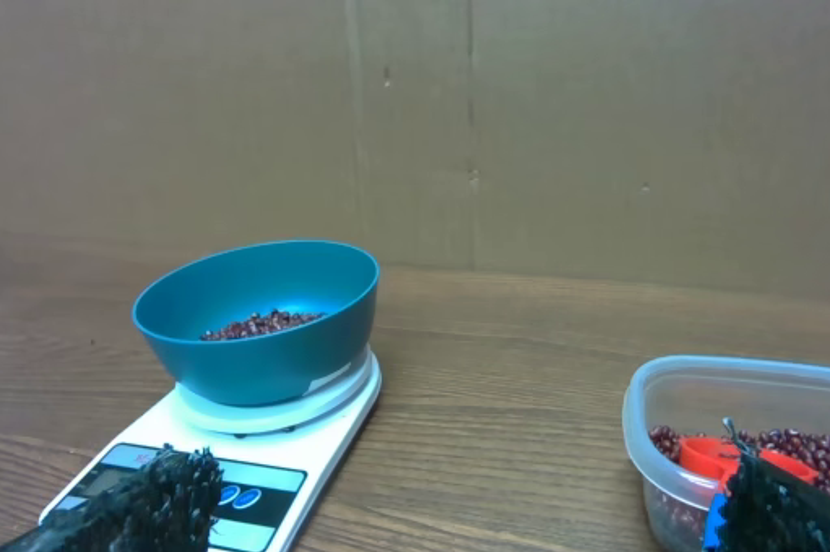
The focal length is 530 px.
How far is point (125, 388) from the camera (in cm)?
44.0
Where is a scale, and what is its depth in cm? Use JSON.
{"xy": [280, 444], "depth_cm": 34.1}
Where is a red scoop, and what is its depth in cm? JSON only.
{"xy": [710, 457], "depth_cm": 27.7}
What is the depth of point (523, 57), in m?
0.544
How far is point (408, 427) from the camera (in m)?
0.388
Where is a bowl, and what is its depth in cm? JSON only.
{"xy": [298, 276], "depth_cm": 45.6}
